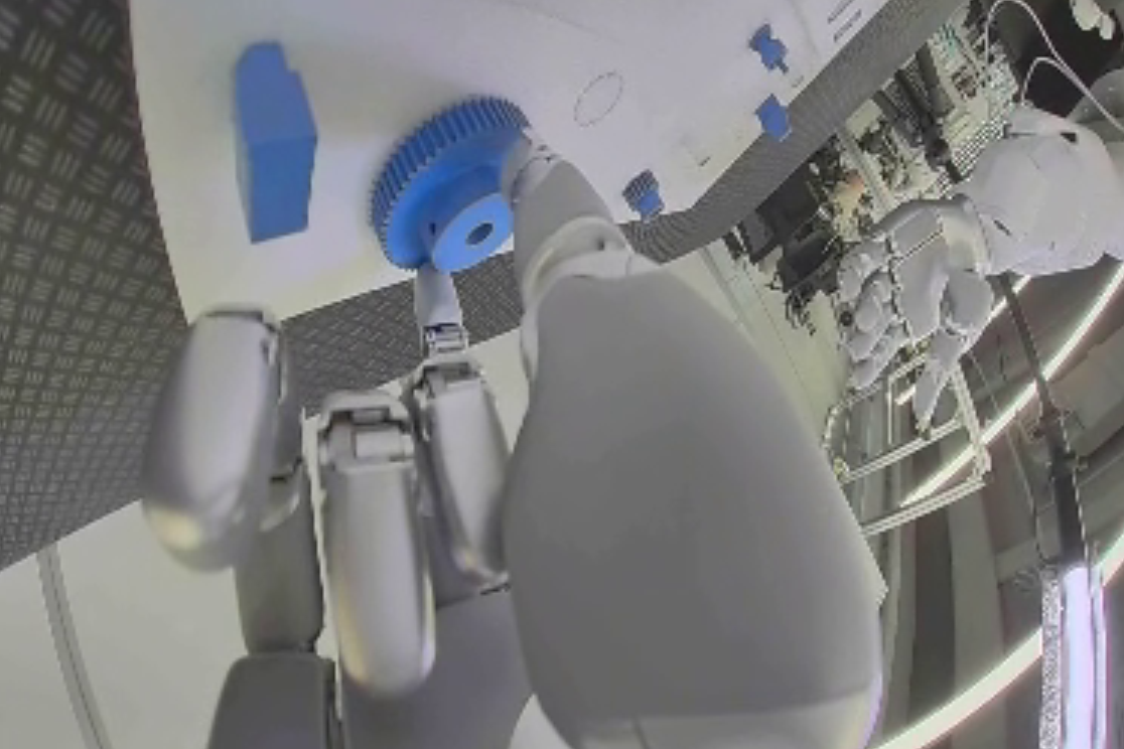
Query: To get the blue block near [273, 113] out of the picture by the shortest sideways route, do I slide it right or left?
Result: left
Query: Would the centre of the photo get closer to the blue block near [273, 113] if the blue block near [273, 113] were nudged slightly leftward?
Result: no
